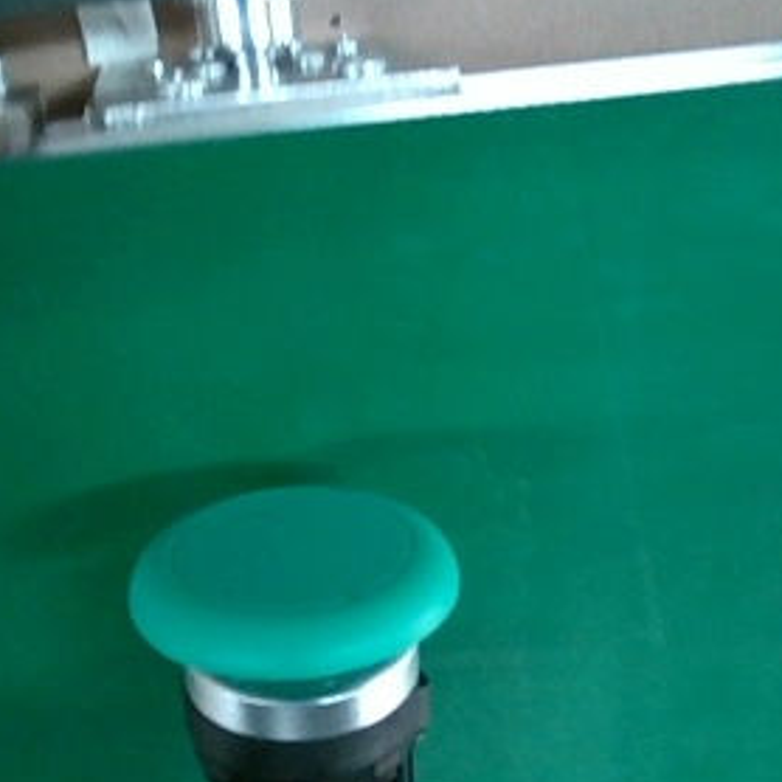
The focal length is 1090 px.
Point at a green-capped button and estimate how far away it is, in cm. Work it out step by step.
Pixel: (291, 586)
Endpoints: (130, 586), (457, 586)
Span in the image = 457 - 130 = 327 px
True span ~ 4.0 cm
Depth = focal length * true span / span in the image = 1090 * 4.0 / 327 = 13.3 cm
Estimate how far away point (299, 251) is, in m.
0.147
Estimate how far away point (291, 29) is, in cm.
16.7
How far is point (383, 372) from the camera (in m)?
0.157
